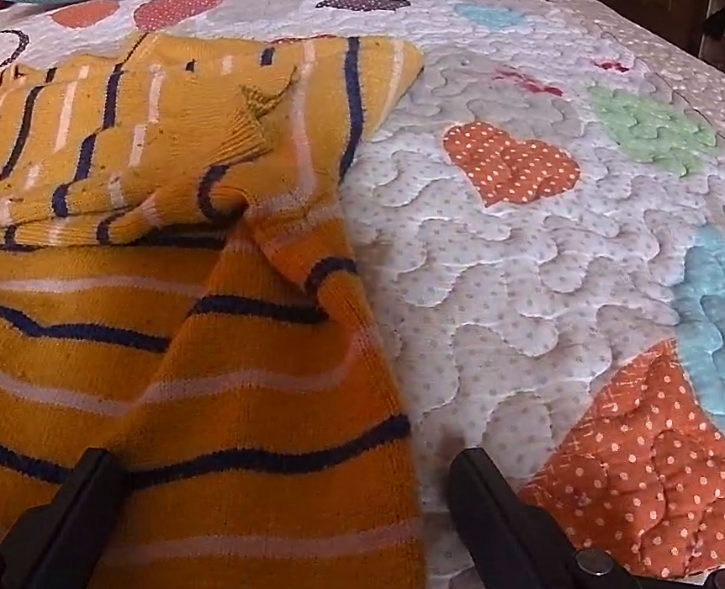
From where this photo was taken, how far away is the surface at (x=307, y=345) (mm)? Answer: Estimated at 119 mm.
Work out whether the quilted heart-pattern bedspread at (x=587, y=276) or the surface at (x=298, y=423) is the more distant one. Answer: That's the quilted heart-pattern bedspread at (x=587, y=276).
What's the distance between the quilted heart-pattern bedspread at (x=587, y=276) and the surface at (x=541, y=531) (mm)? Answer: Roughly 98 mm.
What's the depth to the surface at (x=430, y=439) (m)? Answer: It's roughly 0.118 m from the lens.
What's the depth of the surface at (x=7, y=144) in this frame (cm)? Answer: Its depth is about 17.4 cm.
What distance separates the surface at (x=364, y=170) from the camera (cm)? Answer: It's about 19.5 cm away.
